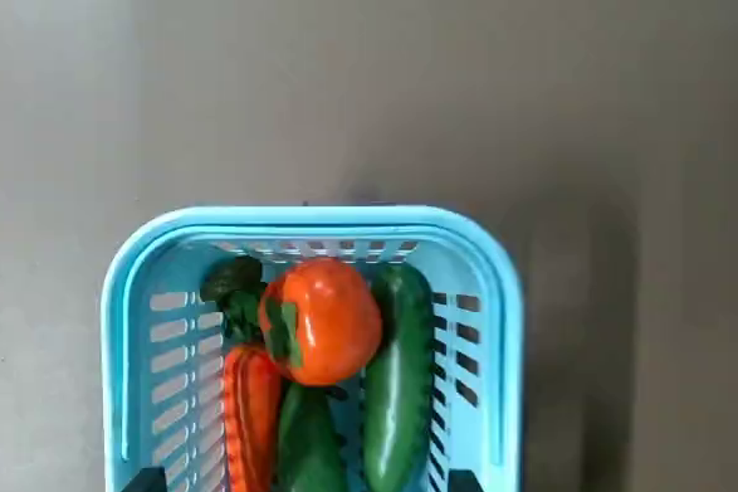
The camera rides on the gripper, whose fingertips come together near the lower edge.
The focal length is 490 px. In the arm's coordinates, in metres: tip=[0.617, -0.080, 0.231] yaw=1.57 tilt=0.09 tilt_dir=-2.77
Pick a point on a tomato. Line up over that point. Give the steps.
Tomato: pixel (319, 320)
Spot straight below the gripper: (333, 381)
Error right in the picture ≈ -0.007 m
Error up in the picture ≈ 0.041 m
Picture right, in the arm's axes = (cos(yaw), sin(yaw)) = (cos(1.57), sin(1.57)) = (0.001, 1.000)
Picture up, in the arm's axes = (-sin(yaw), cos(yaw)) = (-1.000, 0.001)
Move = error right × picture right + error up × picture up = -0.007 × (0.001, 1.000) + 0.041 × (-1.000, 0.001) = (-0.041, -0.007) m
Goal = tip + move = (0.617, -0.080) + (-0.041, -0.007) = (0.576, -0.087) m
Length of the move = √((-0.041)² + (-0.007)²) = 0.042 m
Lined up before moving (within 0.02 m)? 0.042 ≥ 0.02, so no
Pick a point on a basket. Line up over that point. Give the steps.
Basket: pixel (128, 346)
Spot straight below the gripper: (333, 381)
Error right in the picture ≈ -0.096 m
Error up in the picture ≈ 0.033 m
Picture right, in the arm's axes = (cos(yaw), sin(yaw)) = (cos(1.57), sin(1.57)) = (0.001, 1.000)
Picture up, in the arm's axes = (-sin(yaw), cos(yaw)) = (-1.000, 0.001)
Move = error right × picture right + error up × picture up = -0.096 × (0.001, 1.000) + 0.033 × (-1.000, 0.001) = (-0.033, -0.096) m
Goal = tip + move = (0.617, -0.080) + (-0.033, -0.096) = (0.584, -0.176) m
Length of the move = √((-0.033)² + (-0.096)²) = 0.102 m
Lined up before moving (within 0.02 m)? 0.102 ≥ 0.02, so no
